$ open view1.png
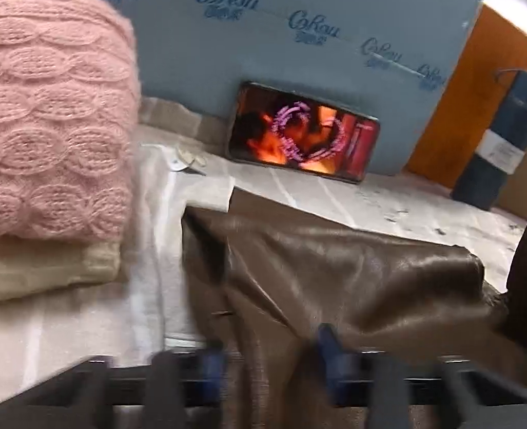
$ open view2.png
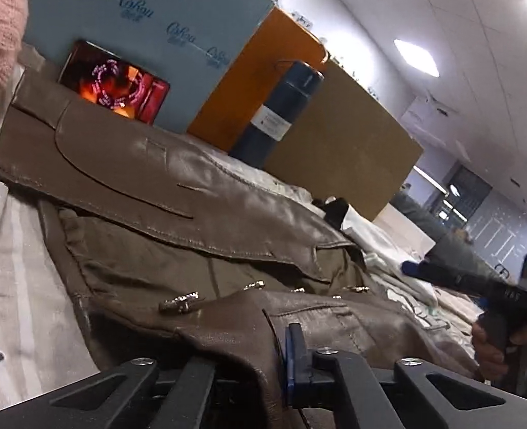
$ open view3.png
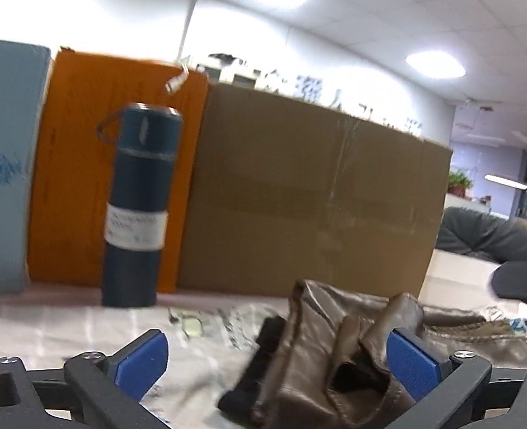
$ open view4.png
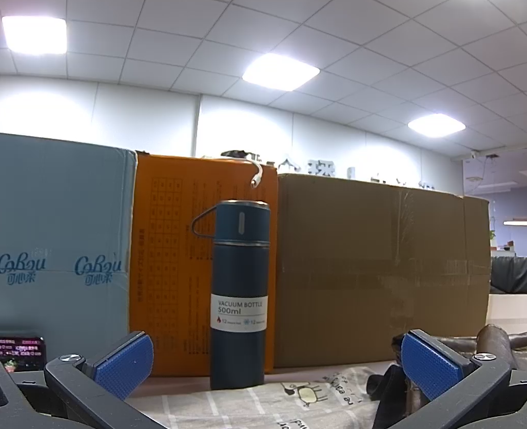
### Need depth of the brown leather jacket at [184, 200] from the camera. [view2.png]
Its depth is about 12.3 in.

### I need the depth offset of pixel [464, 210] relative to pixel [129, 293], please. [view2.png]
By about 209.3 in.

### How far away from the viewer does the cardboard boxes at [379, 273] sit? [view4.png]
I'd say 21.7 in.

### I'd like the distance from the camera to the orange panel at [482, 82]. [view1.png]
Roughly 17.5 in from the viewpoint.

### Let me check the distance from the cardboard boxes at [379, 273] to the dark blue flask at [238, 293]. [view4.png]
The distance is about 9.7 in.

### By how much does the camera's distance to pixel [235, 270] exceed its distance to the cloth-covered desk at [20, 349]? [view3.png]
Pixel [235, 270] is 10.0 in farther back.

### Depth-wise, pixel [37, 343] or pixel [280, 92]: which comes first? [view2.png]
The nearer one is pixel [37, 343].

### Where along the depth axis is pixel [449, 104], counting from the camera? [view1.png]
Approximately 18.5 in.

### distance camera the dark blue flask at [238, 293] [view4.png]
Close to 16.1 in.

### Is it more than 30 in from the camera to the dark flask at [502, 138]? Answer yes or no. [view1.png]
No

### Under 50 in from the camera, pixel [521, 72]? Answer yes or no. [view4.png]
No

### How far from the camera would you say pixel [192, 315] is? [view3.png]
About 15.6 in from the camera.

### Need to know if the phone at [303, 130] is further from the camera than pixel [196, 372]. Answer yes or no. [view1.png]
Yes

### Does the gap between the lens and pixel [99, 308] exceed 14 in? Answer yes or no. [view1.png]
No

